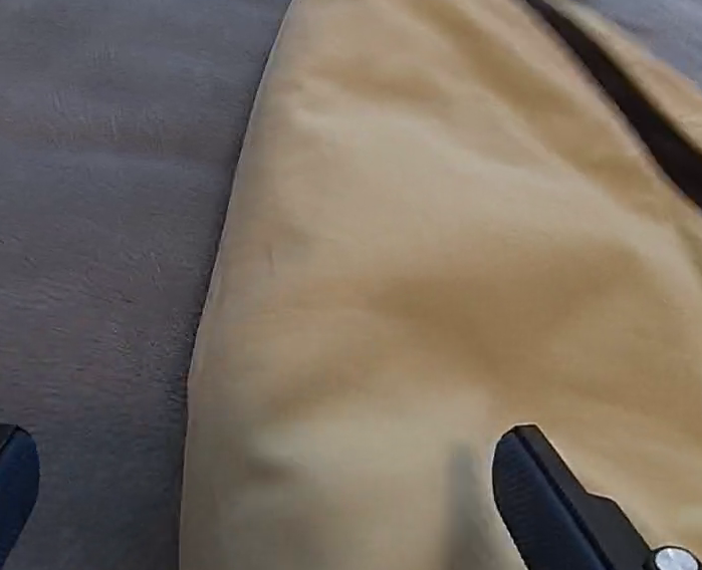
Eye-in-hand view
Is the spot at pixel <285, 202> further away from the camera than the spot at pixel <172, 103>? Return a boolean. False
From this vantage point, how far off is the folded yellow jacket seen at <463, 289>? ~15.2 cm.
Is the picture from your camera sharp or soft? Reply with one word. Soft
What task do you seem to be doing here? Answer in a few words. Handling or folding fabric
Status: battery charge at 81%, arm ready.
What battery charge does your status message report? The battery charge is reported as 81%.
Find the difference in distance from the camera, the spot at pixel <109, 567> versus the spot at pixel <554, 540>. ~5.0 cm.
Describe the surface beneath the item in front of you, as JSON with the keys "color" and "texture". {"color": "grey", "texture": "soft and fuzzy"}
